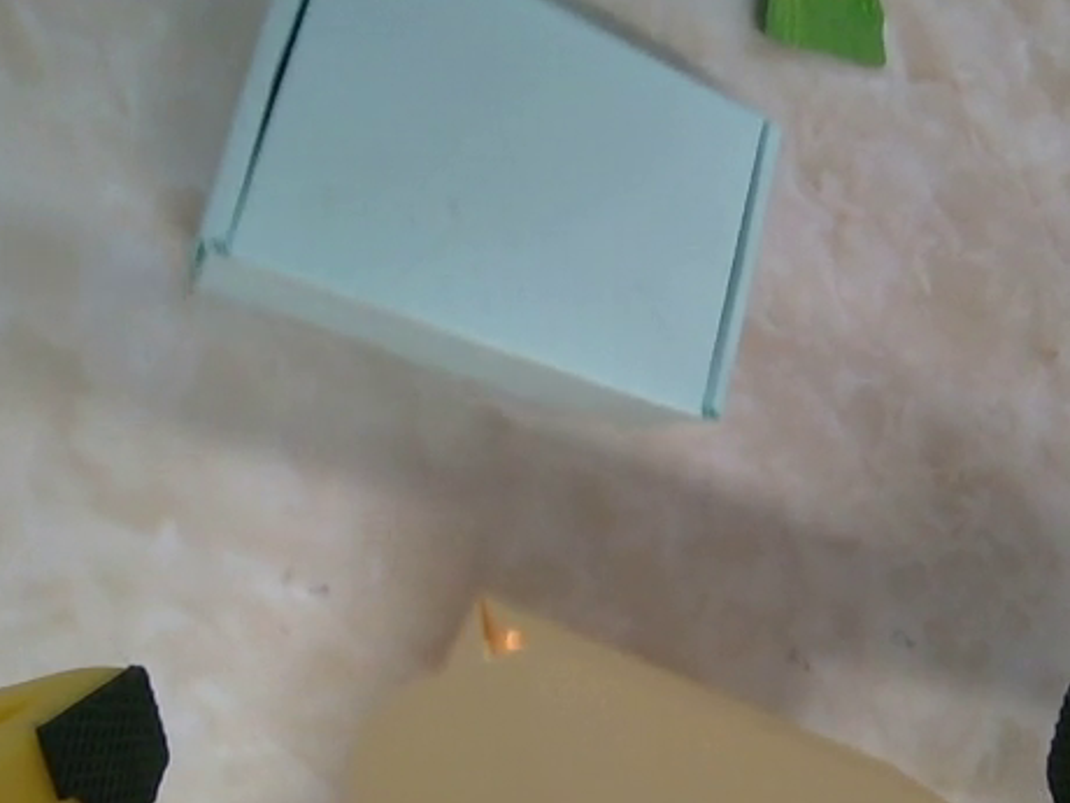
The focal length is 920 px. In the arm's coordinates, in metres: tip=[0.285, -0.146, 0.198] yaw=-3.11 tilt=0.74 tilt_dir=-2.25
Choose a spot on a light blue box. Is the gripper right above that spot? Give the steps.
Light blue box: at (466, 180)
Spot straight below the gripper: (261, 553)
Error right in the image ≈ 0.041 m
Error up in the image ≈ 0.101 m
Image right, in the arm's axes = (cos(yaw), sin(yaw)) = (cos(-3.11), sin(-3.11)) = (-1.000, -0.032)
Image up, in the arm's axes = (-sin(yaw), cos(yaw)) = (0.032, -1.000)
Move = error right × image right + error up × image up = 0.041 × (-1.000, -0.032) + 0.101 × (0.032, -1.000) = (-0.038, -0.102) m
Goal = tip + move = (0.285, -0.146) + (-0.038, -0.102) = (0.247, -0.248) m
Distance to move = √((-0.038)² + (-0.102)²) = 0.109 m
Lined up (within 0.02 m)? 0.109 ≥ 0.02, so no
